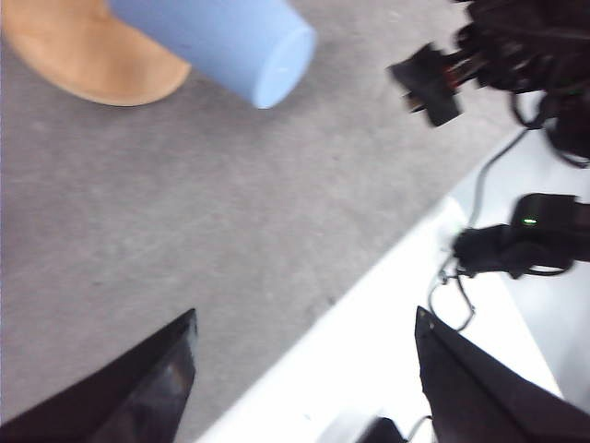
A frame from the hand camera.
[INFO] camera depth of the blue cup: 0.241 m.
